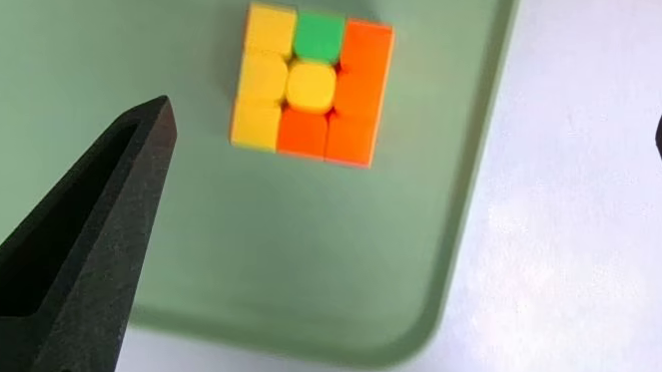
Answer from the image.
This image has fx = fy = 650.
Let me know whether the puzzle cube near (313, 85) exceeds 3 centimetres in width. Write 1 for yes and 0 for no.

1

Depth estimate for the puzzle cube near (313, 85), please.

25 centimetres

